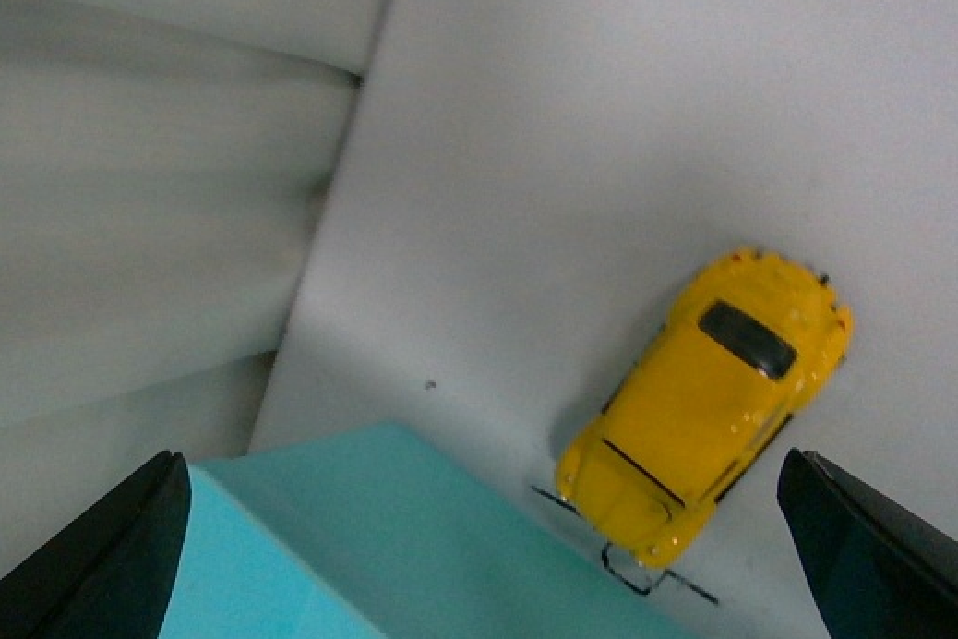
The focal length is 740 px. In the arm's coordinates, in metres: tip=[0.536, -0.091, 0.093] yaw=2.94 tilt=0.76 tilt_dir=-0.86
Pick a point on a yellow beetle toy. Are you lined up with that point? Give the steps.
Yellow beetle toy: at (707, 397)
Where the gripper would land if lowered straight down: (706, 353)
Offset right in the picture ≈ 0.001 m
Offset up in the picture ≈ -0.012 m
Picture right, in the arm's axes = (cos(yaw), sin(yaw)) = (cos(2.94), sin(2.94)) = (-0.980, 0.200)
Picture up, in the arm's axes = (-sin(yaw), cos(yaw)) = (-0.200, -0.980)
Move = offset right × picture right + offset up × picture up = 0.001 × (-0.980, 0.200) + (-0.012) × (-0.200, -0.980) = (0.001, 0.012) m
New position = tip + move = (0.536, -0.091) + (0.001, 0.012) = (0.537, -0.079) m
Distance to move = √(0.001² + 0.012²) = 0.012 m
Lined up (within 0.02 m)? 0.012 < 0.02, so yes
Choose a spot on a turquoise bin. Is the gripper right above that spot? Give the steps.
Turquoise bin: at (408, 604)
Where the gripper would land if lowered straight down: (706, 353)
Offset right in the picture ≈ -0.058 m
Offset up in the picture ≈ -0.069 m
Picture right, in the arm's axes = (cos(yaw), sin(yaw)) = (cos(2.94), sin(2.94)) = (-0.980, 0.200)
Picture up, in the arm's axes = (-sin(yaw), cos(yaw)) = (-0.200, -0.980)
Move = offset right × picture right + offset up × picture up = -0.058 × (-0.980, 0.200) + (-0.069) × (-0.200, -0.980) = (0.071, 0.056) m
New position = tip + move = (0.536, -0.091) + (0.071, 0.056) = (0.607, -0.035) m
Distance to move = √(0.071² + 0.056²) = 0.090 m
Lined up (within 0.02 m)? 0.090 ≥ 0.02, so no
